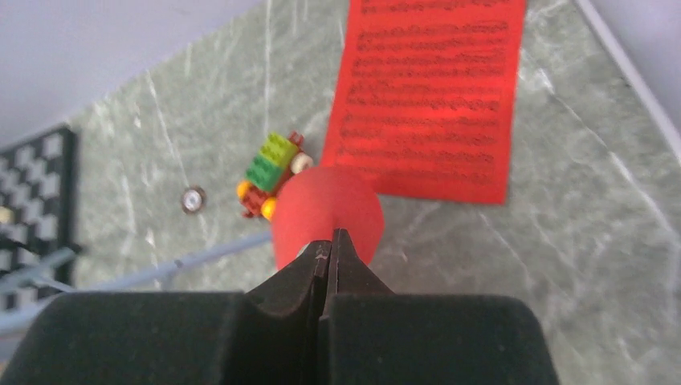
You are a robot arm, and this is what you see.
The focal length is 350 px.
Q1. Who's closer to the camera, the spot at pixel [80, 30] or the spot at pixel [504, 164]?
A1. the spot at pixel [504, 164]

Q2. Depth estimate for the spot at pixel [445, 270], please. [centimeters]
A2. 35.6 centimeters

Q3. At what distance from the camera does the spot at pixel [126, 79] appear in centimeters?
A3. 58.8 centimeters

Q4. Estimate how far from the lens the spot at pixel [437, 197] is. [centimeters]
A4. 37.1 centimeters

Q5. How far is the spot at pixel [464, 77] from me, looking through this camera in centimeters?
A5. 38.9 centimeters

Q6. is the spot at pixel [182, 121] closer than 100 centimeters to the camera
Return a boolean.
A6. true

